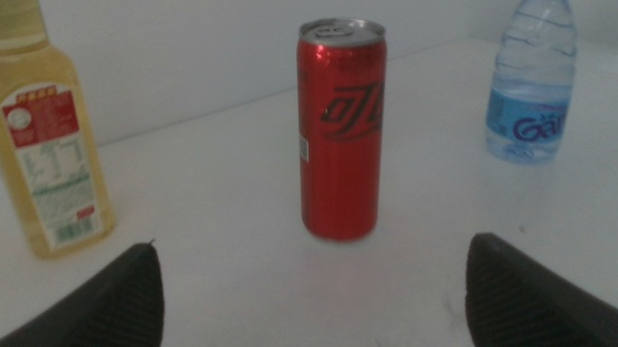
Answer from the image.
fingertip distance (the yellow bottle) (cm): 24.8
